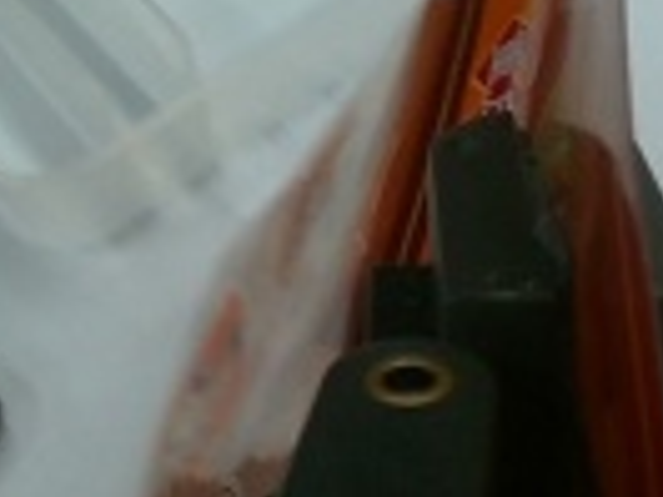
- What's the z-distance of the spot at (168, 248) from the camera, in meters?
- 0.341 meters
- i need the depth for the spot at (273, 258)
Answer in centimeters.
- 33.7 centimeters
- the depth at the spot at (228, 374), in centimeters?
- 32.0 centimeters
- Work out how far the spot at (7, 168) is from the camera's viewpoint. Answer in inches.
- 14.2 inches
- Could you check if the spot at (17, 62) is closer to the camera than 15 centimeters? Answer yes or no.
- no
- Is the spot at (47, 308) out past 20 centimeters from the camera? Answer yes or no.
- yes
